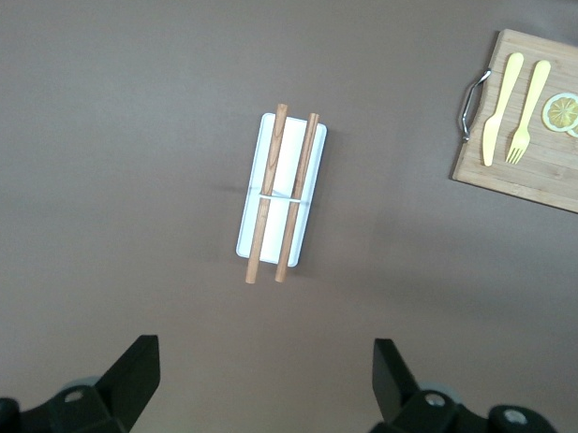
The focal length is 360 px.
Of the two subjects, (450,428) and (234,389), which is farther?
(234,389)

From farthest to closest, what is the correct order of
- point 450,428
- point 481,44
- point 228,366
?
point 228,366 → point 481,44 → point 450,428

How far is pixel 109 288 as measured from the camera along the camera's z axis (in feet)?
2.042

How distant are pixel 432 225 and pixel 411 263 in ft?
0.235

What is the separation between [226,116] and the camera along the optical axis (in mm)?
585

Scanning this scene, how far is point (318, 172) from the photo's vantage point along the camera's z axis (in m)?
0.596

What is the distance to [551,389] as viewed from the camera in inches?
25.06

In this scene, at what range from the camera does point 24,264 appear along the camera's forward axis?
24.32 inches

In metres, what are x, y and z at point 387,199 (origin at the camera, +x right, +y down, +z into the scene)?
(0.162, -0.028, 0.600)

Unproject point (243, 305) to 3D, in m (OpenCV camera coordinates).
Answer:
(-0.079, 0.154, 0.625)

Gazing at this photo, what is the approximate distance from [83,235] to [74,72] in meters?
0.264

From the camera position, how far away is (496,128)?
0.566 metres

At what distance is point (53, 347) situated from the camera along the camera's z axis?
63.6cm

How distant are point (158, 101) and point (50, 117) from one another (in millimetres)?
180

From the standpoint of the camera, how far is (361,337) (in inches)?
24.79

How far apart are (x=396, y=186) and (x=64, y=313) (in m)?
0.613

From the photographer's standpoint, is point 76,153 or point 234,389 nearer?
point 76,153
